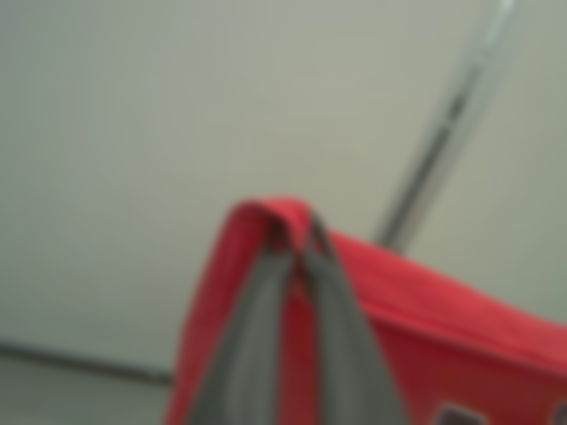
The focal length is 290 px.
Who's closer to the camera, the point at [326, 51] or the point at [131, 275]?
the point at [326, 51]

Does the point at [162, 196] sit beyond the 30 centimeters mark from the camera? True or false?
true

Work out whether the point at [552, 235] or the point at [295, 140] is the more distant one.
the point at [552, 235]

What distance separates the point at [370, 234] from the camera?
55.3 centimeters

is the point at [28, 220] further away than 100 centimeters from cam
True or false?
false

